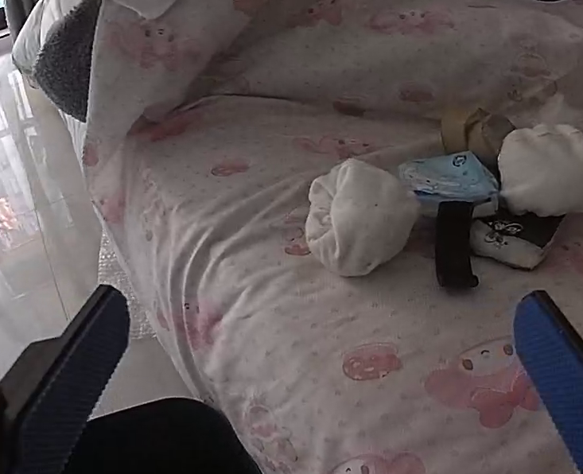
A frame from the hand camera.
Under 20 cm from the camera, pixel (390, 170)? Reply YES or NO.
Answer: NO
Guess how far pixel (43, 370) is from the lens. Give it in centimetres. Digits only.
Answer: 8.3
Camera-to-pixel (6, 122) range, in centimetres? Digits only.
Answer: 130.2
What is the depth value of pixel (532, 22), in centimetres? Digits only.
Answer: 37.5
Relative to pixel (246, 395), how far back does pixel (75, 20) sit, in centimetres? Digits only.
Answer: 7.0
Estimate depth: pixel (536, 211). Give it in centimetres. Digits only.
Answer: 27.0
